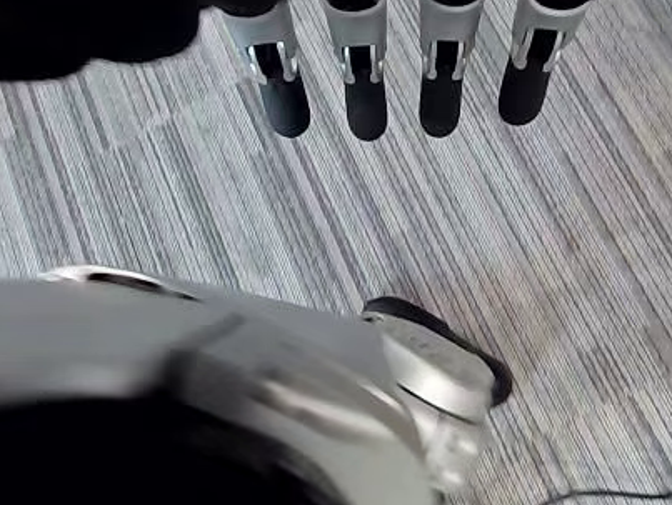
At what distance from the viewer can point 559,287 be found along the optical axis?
1.926 ft

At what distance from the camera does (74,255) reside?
28.97 inches

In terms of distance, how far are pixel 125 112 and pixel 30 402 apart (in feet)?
2.26

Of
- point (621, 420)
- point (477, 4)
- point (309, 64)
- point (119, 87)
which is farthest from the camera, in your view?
point (119, 87)

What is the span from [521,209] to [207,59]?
45.2cm

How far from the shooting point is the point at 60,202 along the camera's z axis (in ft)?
2.45

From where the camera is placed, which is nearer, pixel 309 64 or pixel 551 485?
pixel 551 485

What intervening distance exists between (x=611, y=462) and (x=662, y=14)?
1.703 ft

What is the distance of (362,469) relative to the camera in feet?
0.54

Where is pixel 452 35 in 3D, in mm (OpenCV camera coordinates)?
(31, -58, 138)

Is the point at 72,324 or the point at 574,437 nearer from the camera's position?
the point at 72,324

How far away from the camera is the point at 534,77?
0.14 m

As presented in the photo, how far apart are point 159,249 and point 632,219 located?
1.912ft

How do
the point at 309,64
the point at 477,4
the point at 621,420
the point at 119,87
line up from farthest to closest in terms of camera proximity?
the point at 119,87 → the point at 309,64 → the point at 621,420 → the point at 477,4

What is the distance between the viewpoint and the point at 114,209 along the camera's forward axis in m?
0.73

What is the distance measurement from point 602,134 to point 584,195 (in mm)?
76

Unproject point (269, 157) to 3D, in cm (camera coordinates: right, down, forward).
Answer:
(-8.4, -12.2, 68.3)

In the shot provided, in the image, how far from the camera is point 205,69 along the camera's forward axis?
71.3cm

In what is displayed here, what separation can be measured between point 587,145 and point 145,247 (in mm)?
566

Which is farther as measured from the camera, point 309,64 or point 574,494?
point 309,64

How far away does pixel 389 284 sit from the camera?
24.90 inches

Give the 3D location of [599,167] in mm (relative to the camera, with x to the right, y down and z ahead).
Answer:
(306, -99, 586)

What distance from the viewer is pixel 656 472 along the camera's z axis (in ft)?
1.81
